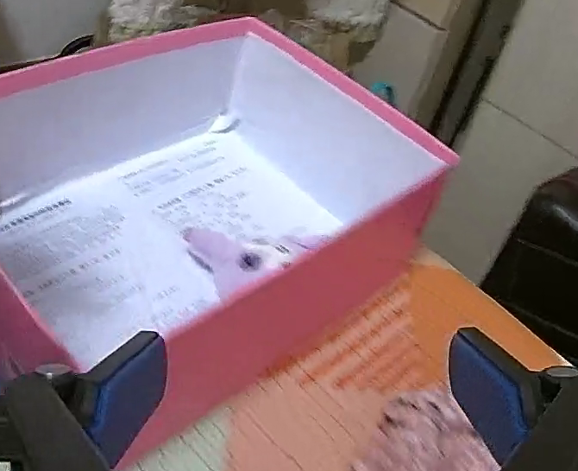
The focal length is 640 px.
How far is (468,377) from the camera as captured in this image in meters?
0.125

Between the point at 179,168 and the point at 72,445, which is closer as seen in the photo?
the point at 72,445

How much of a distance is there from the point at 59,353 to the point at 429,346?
0.878 ft

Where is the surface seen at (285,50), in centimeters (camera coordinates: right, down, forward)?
(-0.3, -13.9, 47.3)

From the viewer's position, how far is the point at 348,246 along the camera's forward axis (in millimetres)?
343

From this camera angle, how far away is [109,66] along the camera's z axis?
1.329 ft

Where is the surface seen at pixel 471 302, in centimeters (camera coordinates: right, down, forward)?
(13.7, 5.1, 47.1)

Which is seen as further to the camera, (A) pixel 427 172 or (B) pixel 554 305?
(B) pixel 554 305

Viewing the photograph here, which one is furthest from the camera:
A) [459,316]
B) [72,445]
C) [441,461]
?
[459,316]

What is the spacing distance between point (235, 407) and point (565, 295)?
69.4cm

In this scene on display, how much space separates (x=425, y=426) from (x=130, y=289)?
196mm

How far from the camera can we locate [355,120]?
45.0 cm

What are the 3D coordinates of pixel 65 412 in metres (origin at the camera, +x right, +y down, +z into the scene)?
(-0.033, 0.026, 0.088)

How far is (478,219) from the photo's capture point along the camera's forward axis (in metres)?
1.215

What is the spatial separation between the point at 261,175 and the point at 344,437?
232mm

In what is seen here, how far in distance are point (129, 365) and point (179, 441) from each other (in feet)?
0.744

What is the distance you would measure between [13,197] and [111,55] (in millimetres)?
117

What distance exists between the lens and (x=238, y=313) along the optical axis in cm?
28.6

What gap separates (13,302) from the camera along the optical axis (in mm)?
246

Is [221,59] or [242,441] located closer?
[242,441]

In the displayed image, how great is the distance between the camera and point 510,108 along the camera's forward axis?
3.561 feet

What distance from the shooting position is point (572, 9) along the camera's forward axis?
36.85 inches

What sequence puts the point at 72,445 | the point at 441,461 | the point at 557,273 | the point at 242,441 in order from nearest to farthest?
the point at 72,445
the point at 441,461
the point at 242,441
the point at 557,273
